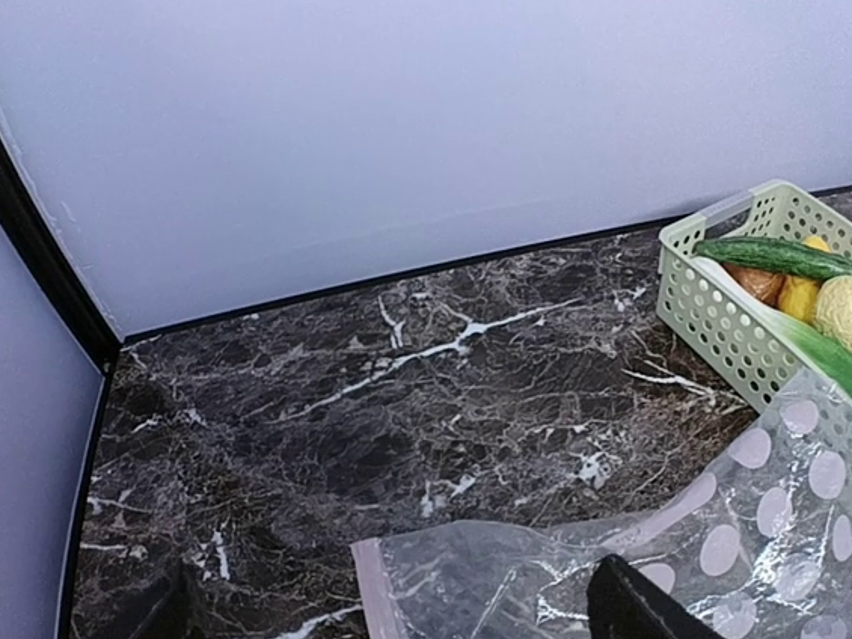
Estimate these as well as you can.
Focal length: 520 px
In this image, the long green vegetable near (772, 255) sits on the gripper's right.
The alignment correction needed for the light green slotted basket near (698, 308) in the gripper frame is 24 centimeters right and 5 centimeters down.
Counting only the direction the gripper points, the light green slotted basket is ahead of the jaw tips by 27 centimeters.
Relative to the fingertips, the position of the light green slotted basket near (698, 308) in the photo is higher.
